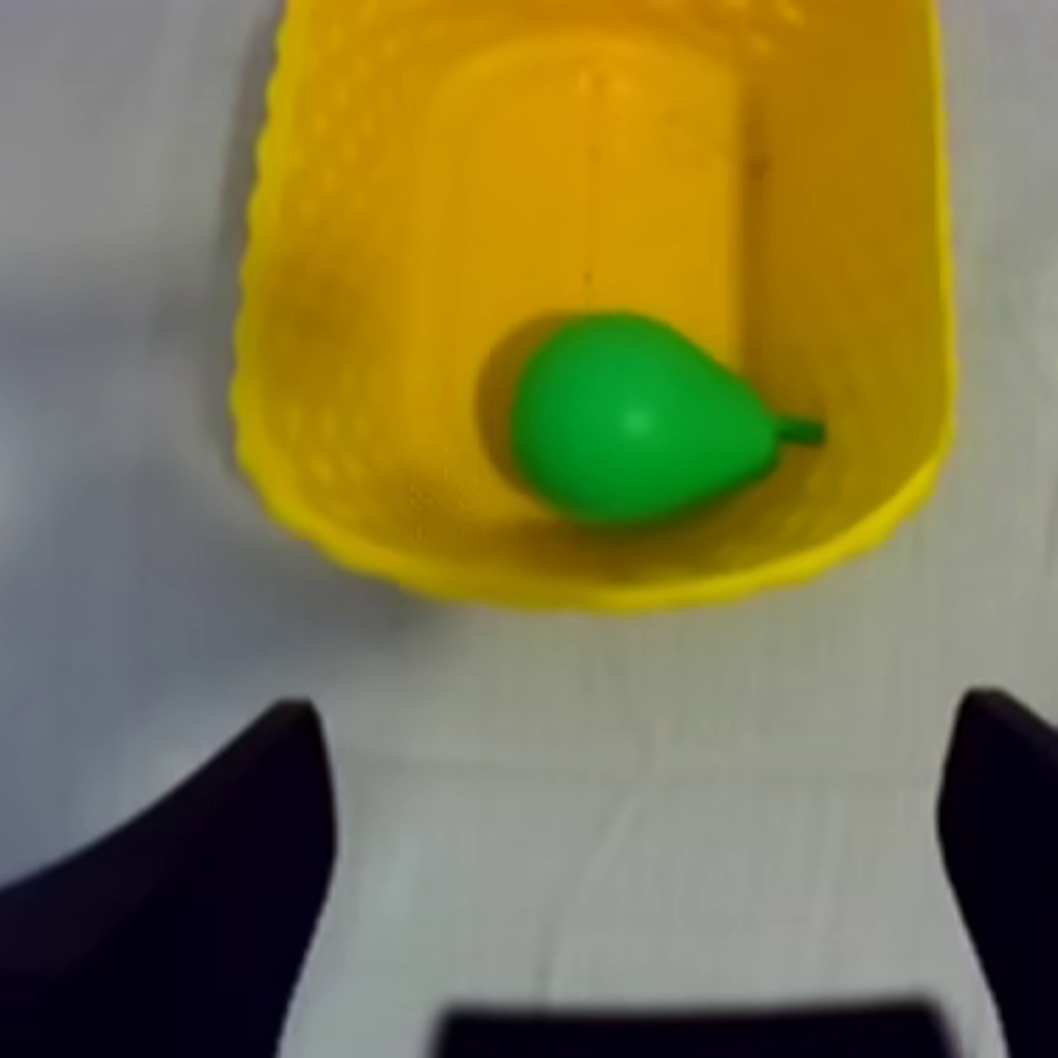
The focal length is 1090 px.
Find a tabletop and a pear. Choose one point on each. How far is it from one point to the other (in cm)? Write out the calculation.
Tabletop: at (15, 648), depth ≈ 37.1 cm
Pear: at (640, 417), depth ≈ 32.9 cm
Difference in the image plane ≈ 25.2 cm
Depth difference = 37.1 - 32.9 = 4.2 cm
Straight-line distance = √(difference in the image plane² + depth difference²) = √(25.2² + 4.2²) = 25.5 cm
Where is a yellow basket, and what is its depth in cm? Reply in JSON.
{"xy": [285, 339], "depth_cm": 28.3}
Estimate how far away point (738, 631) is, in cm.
39.1
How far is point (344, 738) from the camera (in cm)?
38.0
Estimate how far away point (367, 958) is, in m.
0.377
